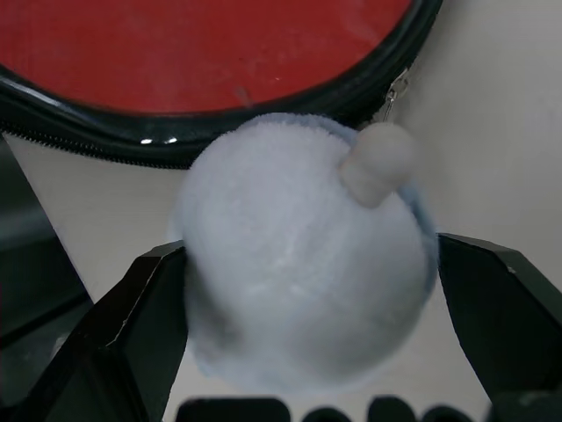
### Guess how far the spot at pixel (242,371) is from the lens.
The spot at pixel (242,371) is at a depth of 8.5 cm.

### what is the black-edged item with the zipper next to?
It's next to the white fluffy plush, on the pale surface.

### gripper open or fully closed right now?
open, jaws apart

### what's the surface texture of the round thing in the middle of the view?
soft and fuzzy

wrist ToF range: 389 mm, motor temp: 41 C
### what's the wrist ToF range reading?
389 mm

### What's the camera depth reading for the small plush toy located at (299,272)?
The range from the camera to the small plush toy located at (299,272) is 7.2 cm.

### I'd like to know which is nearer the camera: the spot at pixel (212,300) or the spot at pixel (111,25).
Comparing the spot at pixel (212,300) with the spot at pixel (111,25), the nearer to the camera is the spot at pixel (212,300).

